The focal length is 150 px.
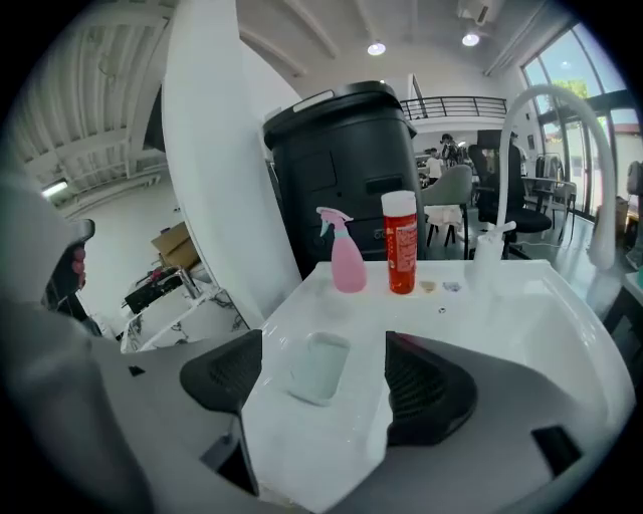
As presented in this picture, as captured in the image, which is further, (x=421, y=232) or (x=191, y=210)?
(x=421, y=232)

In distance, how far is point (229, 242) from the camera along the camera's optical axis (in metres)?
0.382

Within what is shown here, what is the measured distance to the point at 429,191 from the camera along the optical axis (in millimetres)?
868

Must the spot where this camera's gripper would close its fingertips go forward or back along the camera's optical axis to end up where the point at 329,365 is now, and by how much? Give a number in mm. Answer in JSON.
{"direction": "forward", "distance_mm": 101}

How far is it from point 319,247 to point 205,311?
1.555 feet

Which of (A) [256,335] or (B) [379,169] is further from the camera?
(B) [379,169]

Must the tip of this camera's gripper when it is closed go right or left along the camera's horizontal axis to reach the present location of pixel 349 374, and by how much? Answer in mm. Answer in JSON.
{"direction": "right", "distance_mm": 45}

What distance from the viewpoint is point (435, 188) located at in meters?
0.829

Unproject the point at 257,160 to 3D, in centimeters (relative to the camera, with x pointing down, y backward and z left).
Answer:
(-33.2, -43.9, 21.8)

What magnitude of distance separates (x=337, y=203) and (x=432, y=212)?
0.922 m

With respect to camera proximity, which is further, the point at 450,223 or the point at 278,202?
the point at 450,223

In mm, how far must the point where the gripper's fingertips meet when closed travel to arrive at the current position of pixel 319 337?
178

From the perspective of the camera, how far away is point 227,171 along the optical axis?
1.184ft

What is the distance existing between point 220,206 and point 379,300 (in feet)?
1.531

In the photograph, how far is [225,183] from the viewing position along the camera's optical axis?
0.362 m

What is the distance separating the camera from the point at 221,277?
470mm

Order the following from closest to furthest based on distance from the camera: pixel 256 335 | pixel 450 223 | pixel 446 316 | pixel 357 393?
pixel 256 335 < pixel 357 393 < pixel 446 316 < pixel 450 223

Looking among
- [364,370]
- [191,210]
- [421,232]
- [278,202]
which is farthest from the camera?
[278,202]

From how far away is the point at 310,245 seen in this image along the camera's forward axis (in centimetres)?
60.4

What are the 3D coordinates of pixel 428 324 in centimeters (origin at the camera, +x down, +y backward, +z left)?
(11.6, -22.3, -18.5)

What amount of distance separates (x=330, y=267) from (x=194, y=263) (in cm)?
151.9

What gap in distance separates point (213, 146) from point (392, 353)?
0.558 m

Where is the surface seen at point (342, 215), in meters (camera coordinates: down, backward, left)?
(-0.091, -0.311, -0.041)

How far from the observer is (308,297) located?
1.192 ft

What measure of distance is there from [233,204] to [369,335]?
0.470 metres

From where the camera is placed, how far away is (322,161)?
1.461 feet

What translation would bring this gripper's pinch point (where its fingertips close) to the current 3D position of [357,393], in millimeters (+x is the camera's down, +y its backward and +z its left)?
(126, -55, -53)
